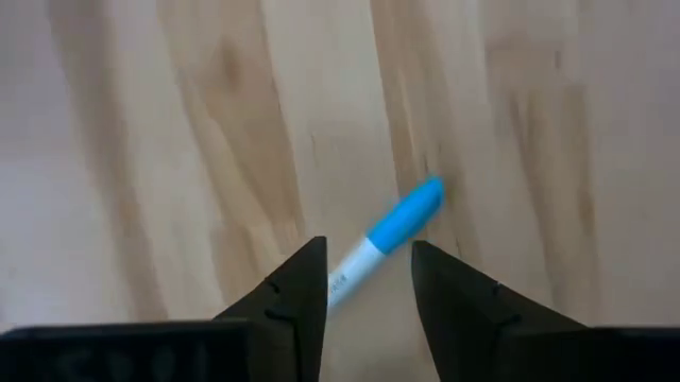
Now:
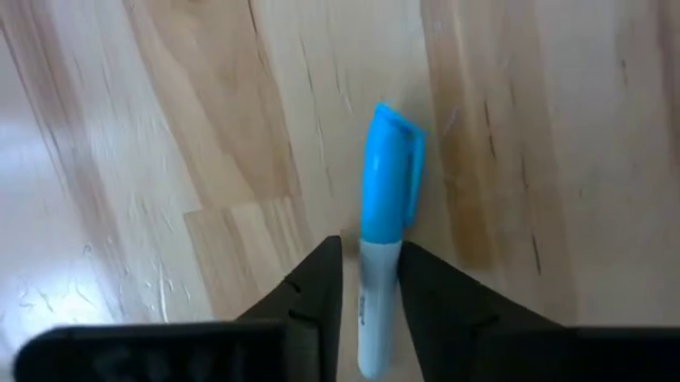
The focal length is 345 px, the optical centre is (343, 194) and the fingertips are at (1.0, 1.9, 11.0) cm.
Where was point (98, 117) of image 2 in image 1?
[143, 159]
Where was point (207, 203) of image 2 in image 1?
[229, 223]
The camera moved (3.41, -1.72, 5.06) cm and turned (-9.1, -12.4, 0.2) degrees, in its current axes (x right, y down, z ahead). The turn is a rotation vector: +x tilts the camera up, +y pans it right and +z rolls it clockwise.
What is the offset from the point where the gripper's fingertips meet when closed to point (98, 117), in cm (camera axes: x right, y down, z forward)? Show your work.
Same point in image 1: (143, 159)
Lens distortion: small
Without the rotation = (143, 159) rotated by (9.1, 12.4, -0.2) degrees = (229, 109)
Parallax in x = 229 - 98 = 131 px
Pixels from centre = 229 - 343 = -114 px
Depth = (focal length * move right - pixels from centre * move ahead) / parallax = (345 * 3.41 - (-114) * 5.06) / 131 = (1176.45 - (-576.84)) / 131 = 1753.29 / 131 = 13.4 cm
Right of the camera = (x - centre x) * depth / focal length = (98 - 343) * 13.4 / 345 = -9.5 cm
Down from the camera = (y - centre y) * depth / focal length = (117 - 194) * 13.4 / 345 = -3.0 cm
Offset = (right, down, depth) - fingertips = (-9.5, -3.0, 13.4) - (1.0, 1.9, 11.0) = (-10.5, -4.9, 2.4) cm
Between the fingers? no
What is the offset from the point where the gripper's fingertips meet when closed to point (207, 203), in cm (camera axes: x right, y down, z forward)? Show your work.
Same point in image 1: (229, 223)
Lens distortion: small
Without the rotation = (229, 223) rotated by (9.1, 12.4, -0.2) degrees = (308, 168)
Parallax in x = 308 - 207 = 101 px
Pixels from centre = 308 - 343 = -35 px
Depth = (focal length * move right - pixels from centre * move ahead) / parallax = (345 * 3.41 - (-35) * 5.06) / 101 = (1176.45 - (-177.1)) / 101 = 1353.55 / 101 = 13.4 cm
Right of the camera = (x - centre x) * depth / focal length = (207 - 343) * 13.4 / 345 = -5.3 cm
Down from the camera = (y - centre y) * depth / focal length = (203 - 194) * 13.4 / 345 = 0.3 cm
Offset = (right, down, depth) - fingertips = (-5.3, 0.3, 13.4) - (1.0, 1.9, 11.0) = (-6.3, -1.6, 2.4) cm
Between the fingers? no
